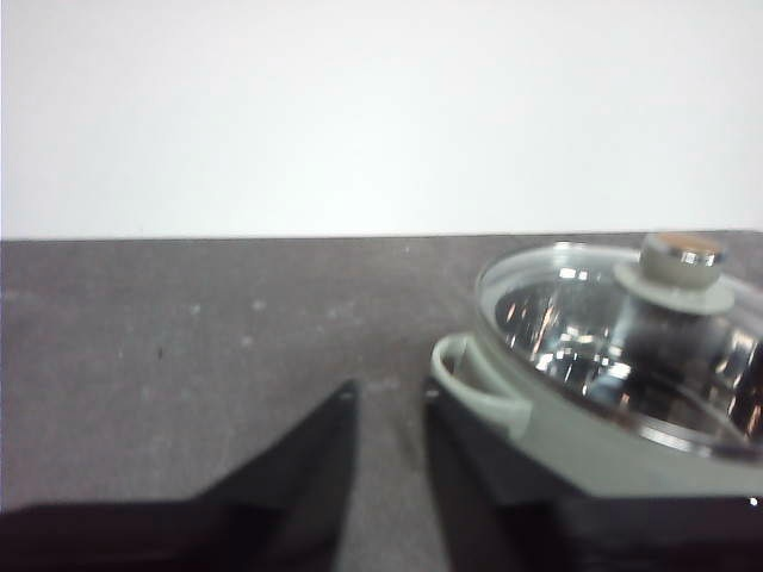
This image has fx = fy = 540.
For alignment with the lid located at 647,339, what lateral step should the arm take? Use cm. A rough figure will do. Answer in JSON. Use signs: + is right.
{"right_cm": 18}

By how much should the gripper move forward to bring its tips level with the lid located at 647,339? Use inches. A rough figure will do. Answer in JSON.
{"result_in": 9}

